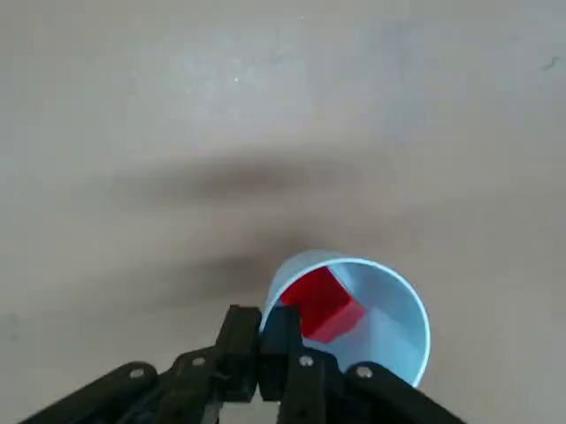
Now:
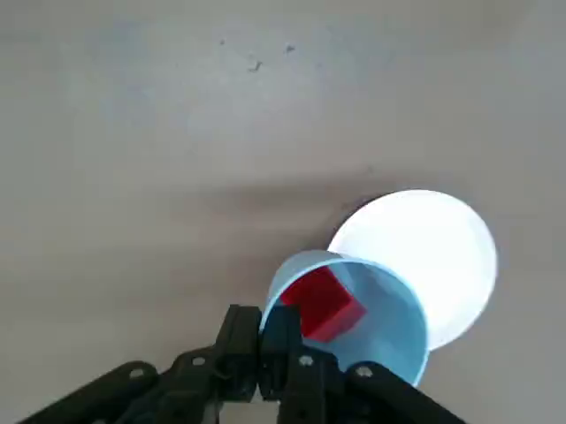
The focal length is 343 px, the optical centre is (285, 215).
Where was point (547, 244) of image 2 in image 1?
out of view
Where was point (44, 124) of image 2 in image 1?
[293, 166]
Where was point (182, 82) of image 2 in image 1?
[459, 95]
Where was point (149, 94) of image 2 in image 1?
[421, 114]
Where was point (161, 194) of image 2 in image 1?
[426, 232]
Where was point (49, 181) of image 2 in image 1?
[295, 234]
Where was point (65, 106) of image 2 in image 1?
[319, 140]
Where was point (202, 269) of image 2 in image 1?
[466, 312]
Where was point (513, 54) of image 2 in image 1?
out of view
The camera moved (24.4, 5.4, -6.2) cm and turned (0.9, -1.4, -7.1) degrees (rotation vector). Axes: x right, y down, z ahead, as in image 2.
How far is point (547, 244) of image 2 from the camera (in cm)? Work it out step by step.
Match in image 1: out of view, so can't triangulate
Estimated depth: about 37.1 cm
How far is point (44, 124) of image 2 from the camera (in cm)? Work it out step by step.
Match in image 1: (293, 166)
Lens distortion: small
With the camera's turn undone = (293, 166) rotated by (-0.9, 1.4, 7.1) degrees = (307, 173)
Disparity in x = 307 - 44 = 263 px
Pixels from centre = 307 - 285 = 22 px
Depth = (focal length * move right - pixels from centre * move ahead) / disparity = (343 * 24.4 - 22 * (-6.2)) / 263 = (8369.2 - (-136.4)) / 263 = 8505.6 / 263 = 32.3 cm
